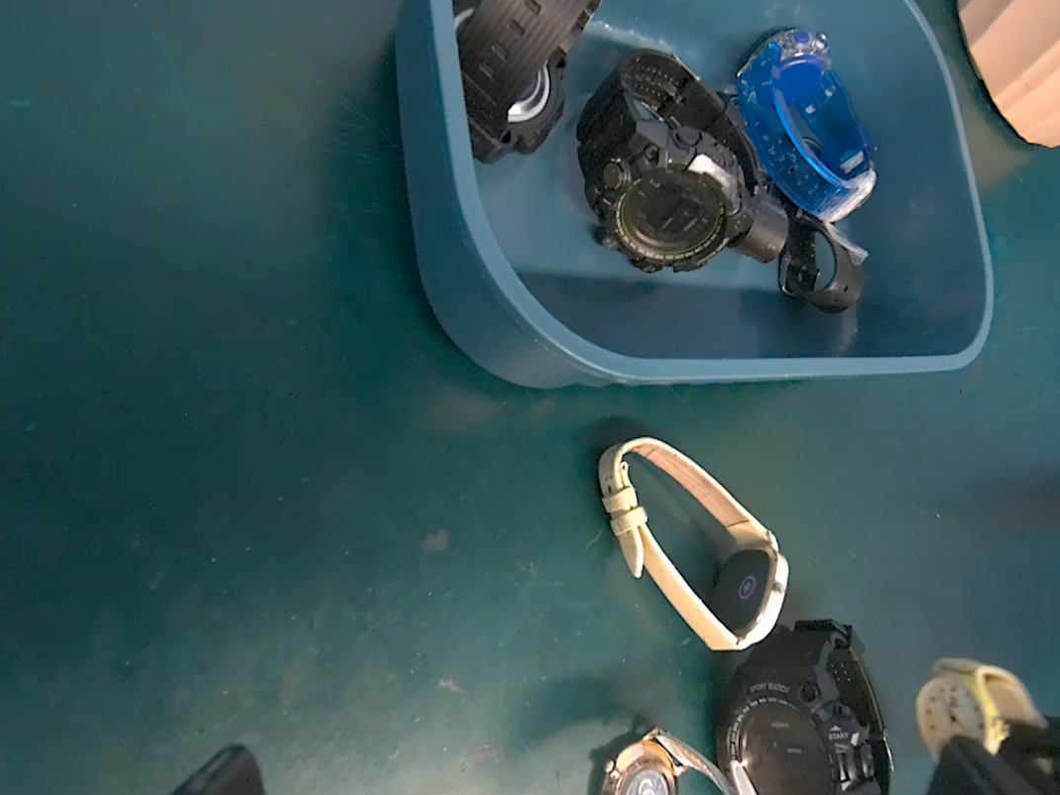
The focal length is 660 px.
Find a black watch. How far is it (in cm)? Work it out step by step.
Position in the image: (798, 725)
Opposite edges: (744, 764), (883, 726)
Apparent size = sqrt((883 - 744)**2 + (764 - 726)**2) = 144 px
Physical size ~ 4.8 cm
Depth = focal length * physical size / apparent size = 660 * 4.8 / 144 = 22.0 cm
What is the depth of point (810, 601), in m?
0.280
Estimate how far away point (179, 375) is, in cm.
17.2
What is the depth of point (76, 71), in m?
0.171
